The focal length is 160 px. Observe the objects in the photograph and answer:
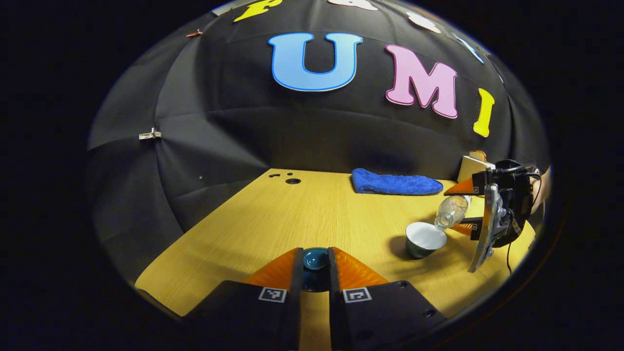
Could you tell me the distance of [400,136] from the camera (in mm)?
491

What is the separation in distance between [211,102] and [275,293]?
2.304 feet

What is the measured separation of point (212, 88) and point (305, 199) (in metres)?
0.611

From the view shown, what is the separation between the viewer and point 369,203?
406 millimetres

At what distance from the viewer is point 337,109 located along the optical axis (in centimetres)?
47.6

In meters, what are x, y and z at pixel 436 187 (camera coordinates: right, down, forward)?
(0.437, 0.024, 0.421)

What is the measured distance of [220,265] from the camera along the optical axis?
173 mm

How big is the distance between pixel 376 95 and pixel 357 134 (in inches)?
7.14

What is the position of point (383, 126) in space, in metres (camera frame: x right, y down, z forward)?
(0.259, -0.225, 0.483)

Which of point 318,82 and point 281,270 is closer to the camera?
point 281,270

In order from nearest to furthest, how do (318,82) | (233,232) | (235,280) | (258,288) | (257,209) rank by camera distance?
(258,288) < (235,280) < (233,232) < (257,209) < (318,82)

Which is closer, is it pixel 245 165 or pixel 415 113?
pixel 415 113

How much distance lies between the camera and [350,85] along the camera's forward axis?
420 mm

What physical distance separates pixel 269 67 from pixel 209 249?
61.7 centimetres

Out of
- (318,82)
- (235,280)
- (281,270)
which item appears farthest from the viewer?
(318,82)

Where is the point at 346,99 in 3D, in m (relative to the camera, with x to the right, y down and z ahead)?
(0.118, -0.317, 0.450)

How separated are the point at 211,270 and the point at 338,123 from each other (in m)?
0.567

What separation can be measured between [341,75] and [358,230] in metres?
0.523

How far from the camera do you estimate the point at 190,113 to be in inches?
16.84

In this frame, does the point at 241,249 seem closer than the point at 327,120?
Yes

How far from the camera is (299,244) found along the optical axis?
0.247 meters

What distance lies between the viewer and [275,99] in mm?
469

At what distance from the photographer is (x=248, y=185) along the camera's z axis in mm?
502
